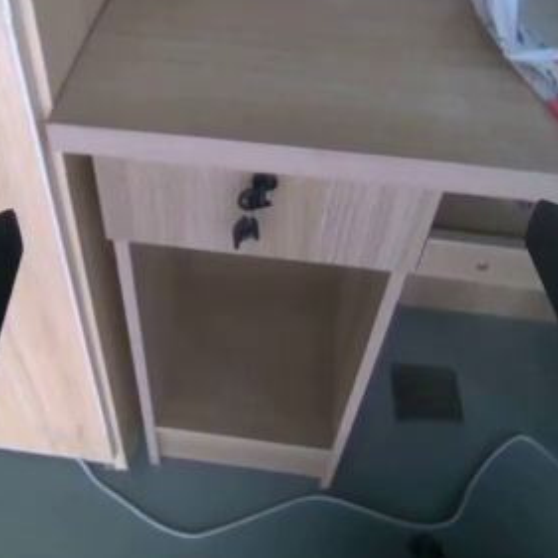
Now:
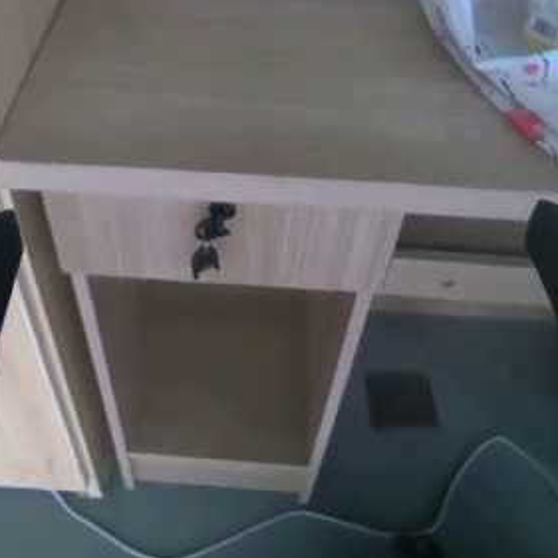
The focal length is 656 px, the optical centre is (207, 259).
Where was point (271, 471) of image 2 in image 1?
[294, 454]
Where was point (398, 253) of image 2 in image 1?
[434, 233]
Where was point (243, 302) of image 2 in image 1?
[274, 288]
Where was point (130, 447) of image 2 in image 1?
[158, 421]
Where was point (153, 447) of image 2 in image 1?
[181, 423]
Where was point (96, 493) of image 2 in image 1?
[122, 466]
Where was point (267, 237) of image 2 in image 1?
[306, 210]
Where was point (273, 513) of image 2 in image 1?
[294, 495]
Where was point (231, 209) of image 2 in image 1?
[273, 181]
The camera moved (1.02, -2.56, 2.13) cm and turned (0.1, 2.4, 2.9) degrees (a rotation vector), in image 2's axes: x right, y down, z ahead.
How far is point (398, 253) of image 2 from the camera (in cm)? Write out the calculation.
Match in image 1: (434, 233)
Lens distortion: small
With the camera's turn undone = (434, 233) rotated by (-0.1, -2.4, -2.9) degrees = (402, 224)
Disparity in y = 224 − 253 = -29 px
Pixels from centre = 224 − 259 = -35 px
Depth = (focal length × move down − pixels from centre × move ahead) / disparity = (656 × (-2.56) − (-35) × 2.13) / (-29) = (-1679.36 − (-74.55)) / (-29) = -1604.81 / (-29) = 55.3 cm
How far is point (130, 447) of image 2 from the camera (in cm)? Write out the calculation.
Match in image 1: (158, 421)
Lens distortion: small
With the camera's turn undone = (158, 421) rotated by (-0.1, -2.4, -2.9) degrees = (139, 426)
Disparity in y = 426 − 447 = -21 px
Pixels from centre = 426 − 259 = 167 px
Depth = (focal length × move down − pixels from centre × move ahead) / disparity = (656 × (-2.56) − 167 × 2.13) / (-21) = (-1679.36 − 355.71) / (-21) = -2035.07 / (-21) = 96.9 cm
